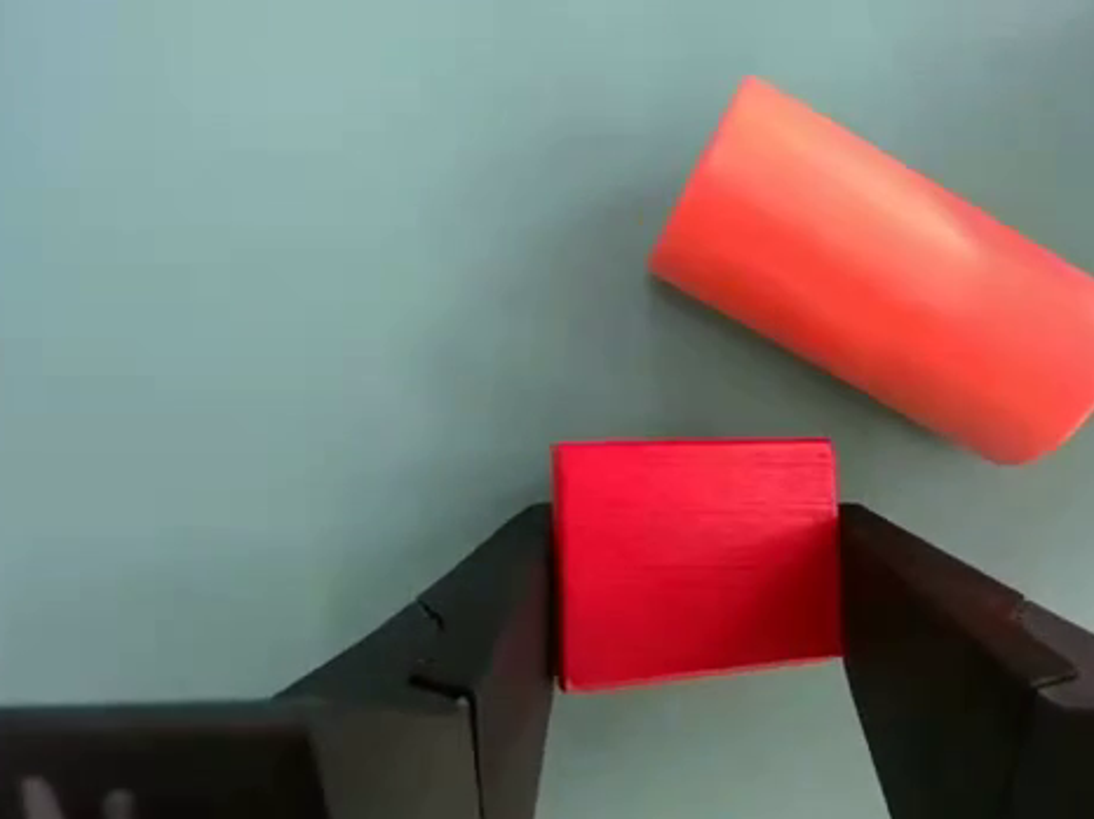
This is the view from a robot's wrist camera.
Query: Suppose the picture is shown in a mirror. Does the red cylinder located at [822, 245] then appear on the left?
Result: Yes.
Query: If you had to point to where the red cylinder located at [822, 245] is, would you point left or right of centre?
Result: Right.
